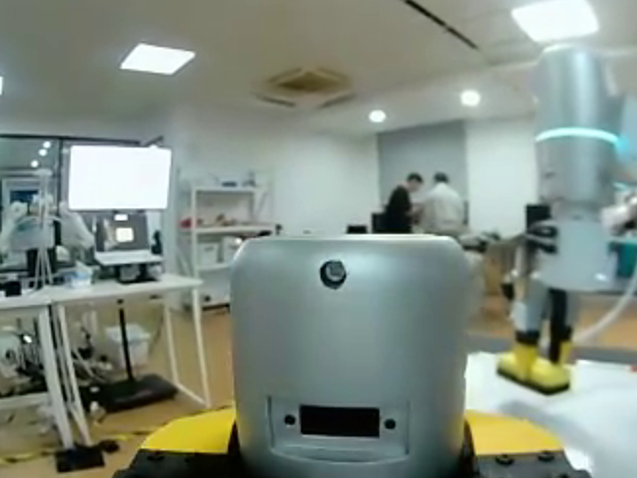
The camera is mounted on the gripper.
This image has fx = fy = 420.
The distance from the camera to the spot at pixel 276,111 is 5477 millimeters.
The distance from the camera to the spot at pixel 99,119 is 5075 millimeters.
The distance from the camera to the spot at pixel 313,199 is 5935 millimeters.
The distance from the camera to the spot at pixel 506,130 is 4994 millimeters.
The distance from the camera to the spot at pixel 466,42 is 3219 millimeters.
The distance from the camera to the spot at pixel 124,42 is 3077 millimeters.
